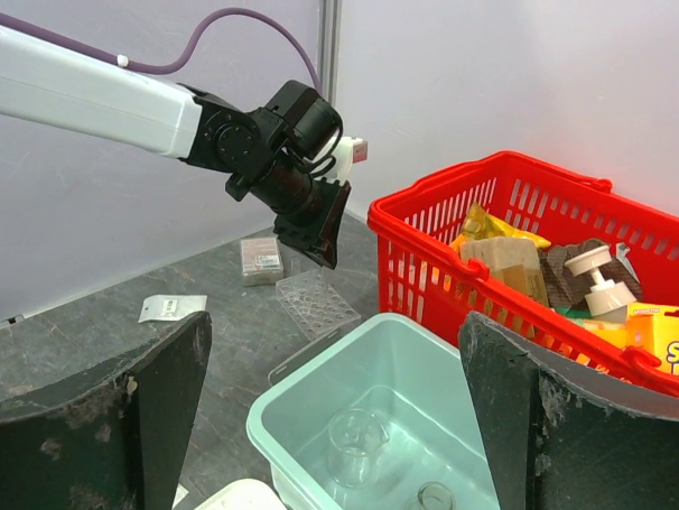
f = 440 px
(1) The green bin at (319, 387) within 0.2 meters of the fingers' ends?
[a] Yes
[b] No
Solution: [b] No
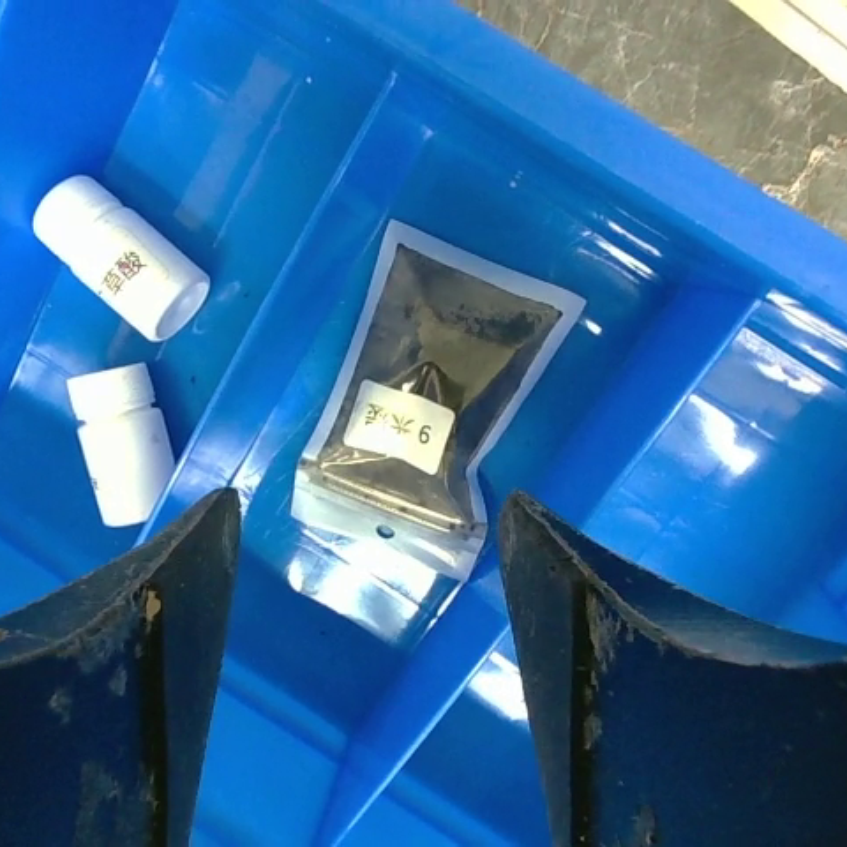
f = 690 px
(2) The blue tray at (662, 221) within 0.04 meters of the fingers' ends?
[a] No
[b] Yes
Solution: [a] No
